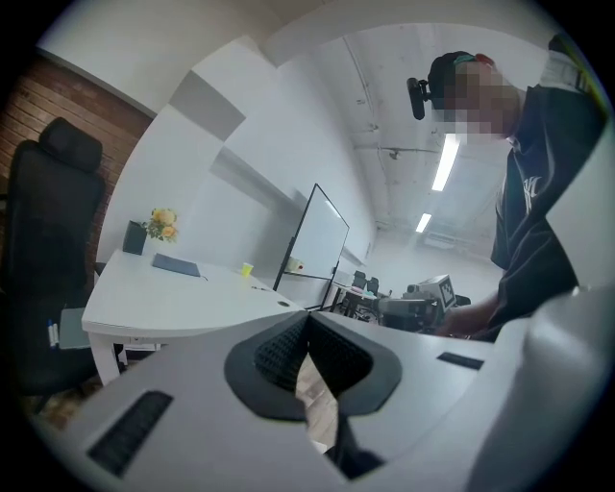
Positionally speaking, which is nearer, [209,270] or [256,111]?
[209,270]

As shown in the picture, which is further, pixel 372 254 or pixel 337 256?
pixel 372 254

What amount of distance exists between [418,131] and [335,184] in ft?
5.258

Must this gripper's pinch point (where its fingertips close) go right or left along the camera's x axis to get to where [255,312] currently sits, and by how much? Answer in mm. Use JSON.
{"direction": "left", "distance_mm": 202}

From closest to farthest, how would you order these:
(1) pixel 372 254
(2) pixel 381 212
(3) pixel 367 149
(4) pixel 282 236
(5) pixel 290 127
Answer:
(5) pixel 290 127
(4) pixel 282 236
(3) pixel 367 149
(2) pixel 381 212
(1) pixel 372 254

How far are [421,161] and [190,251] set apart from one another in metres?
3.659

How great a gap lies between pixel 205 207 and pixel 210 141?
437 mm

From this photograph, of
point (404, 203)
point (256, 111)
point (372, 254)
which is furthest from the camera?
point (372, 254)

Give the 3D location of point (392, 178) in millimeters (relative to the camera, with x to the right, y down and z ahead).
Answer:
(2018, -1533, 2954)

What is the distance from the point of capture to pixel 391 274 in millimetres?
4707

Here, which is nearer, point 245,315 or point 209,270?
point 245,315

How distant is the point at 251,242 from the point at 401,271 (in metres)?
5.183

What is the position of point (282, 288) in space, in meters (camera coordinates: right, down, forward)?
(-0.310, 0.573, 1.762)

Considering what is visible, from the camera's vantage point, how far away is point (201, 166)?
2.128 feet

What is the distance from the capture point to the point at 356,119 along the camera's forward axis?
1731mm

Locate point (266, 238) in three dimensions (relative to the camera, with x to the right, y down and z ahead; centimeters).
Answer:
(-39.7, -4.5, 140.6)

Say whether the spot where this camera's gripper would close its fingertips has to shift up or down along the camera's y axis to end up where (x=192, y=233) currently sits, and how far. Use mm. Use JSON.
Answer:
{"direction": "up", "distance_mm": 124}

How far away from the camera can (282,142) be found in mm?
1091

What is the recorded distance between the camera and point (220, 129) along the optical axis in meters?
0.626

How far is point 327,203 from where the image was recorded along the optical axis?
1.599 meters

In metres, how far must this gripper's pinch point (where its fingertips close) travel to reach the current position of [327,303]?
3.376

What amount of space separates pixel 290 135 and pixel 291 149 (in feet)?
0.440

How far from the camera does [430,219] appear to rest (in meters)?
3.699

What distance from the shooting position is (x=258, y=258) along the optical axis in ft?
4.550

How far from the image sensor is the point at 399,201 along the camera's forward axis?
3.636 m

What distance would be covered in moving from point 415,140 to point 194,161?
2.898 meters

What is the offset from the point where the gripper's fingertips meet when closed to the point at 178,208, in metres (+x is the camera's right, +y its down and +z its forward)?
(-0.690, -0.241, 0.501)
